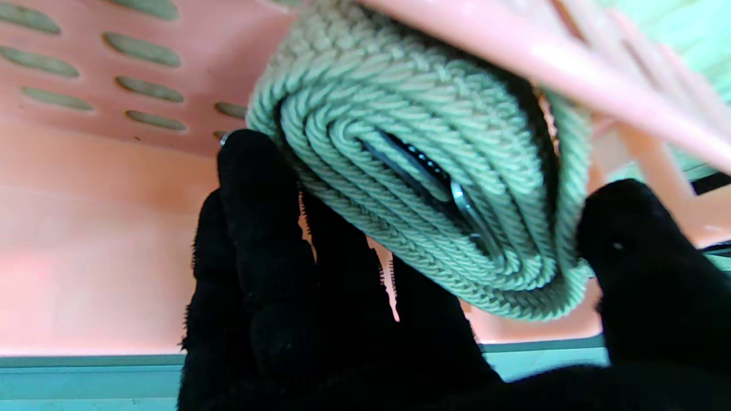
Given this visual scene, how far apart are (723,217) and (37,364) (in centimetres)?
55.4

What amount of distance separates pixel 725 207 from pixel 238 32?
6.32 inches

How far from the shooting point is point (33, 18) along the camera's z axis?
0.083m

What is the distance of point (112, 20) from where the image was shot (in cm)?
8.4

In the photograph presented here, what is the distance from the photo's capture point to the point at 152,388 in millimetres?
326

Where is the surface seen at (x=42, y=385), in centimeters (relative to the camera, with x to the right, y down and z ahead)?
(-34.4, 19.2, 32.4)

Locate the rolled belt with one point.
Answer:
(433, 172)

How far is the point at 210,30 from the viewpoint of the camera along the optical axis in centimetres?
8.8

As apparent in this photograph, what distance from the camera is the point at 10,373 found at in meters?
0.328

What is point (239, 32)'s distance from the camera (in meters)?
0.088

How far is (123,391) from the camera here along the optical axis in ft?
1.062

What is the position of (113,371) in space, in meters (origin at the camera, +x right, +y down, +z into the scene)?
(-0.273, 0.180, 0.334)

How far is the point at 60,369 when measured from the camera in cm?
33.2
